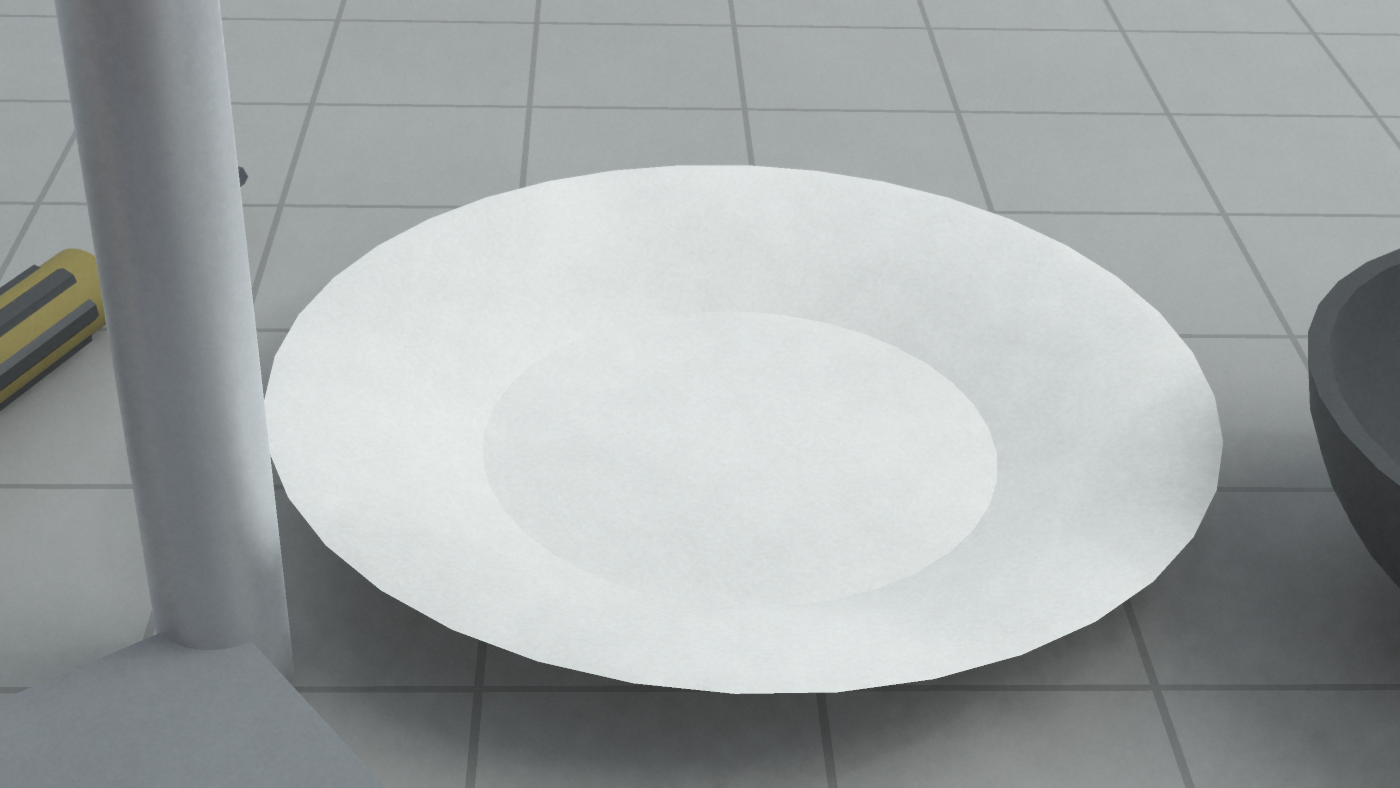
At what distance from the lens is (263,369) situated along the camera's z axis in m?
0.32

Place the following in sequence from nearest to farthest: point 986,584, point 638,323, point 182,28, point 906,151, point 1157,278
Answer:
1. point 182,28
2. point 986,584
3. point 638,323
4. point 1157,278
5. point 906,151

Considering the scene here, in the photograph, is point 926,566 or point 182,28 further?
point 926,566

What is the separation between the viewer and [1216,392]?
0.33m

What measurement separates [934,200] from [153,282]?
16.6 cm

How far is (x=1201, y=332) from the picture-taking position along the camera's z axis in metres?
0.34

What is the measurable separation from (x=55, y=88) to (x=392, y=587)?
208mm

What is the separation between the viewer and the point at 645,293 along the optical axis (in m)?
0.33

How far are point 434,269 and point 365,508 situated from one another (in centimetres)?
6.7

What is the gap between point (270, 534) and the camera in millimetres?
244

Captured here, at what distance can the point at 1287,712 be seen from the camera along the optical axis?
26.0cm

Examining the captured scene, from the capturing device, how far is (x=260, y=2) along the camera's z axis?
45.5 centimetres

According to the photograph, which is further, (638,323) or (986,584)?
(638,323)

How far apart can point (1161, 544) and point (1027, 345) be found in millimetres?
61

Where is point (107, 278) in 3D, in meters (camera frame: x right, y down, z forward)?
(-0.067, -0.013, 0.219)

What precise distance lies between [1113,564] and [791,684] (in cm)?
5.2

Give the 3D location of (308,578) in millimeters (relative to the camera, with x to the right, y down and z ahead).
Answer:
(-56, 26, 277)

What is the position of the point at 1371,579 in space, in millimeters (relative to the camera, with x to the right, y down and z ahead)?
(98, 27, 284)

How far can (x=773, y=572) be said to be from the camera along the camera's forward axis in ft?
0.90

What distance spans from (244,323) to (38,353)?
0.319 ft

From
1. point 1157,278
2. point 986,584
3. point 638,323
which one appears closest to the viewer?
point 986,584

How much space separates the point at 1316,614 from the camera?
0.909 ft

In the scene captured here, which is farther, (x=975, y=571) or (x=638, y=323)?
(x=638, y=323)
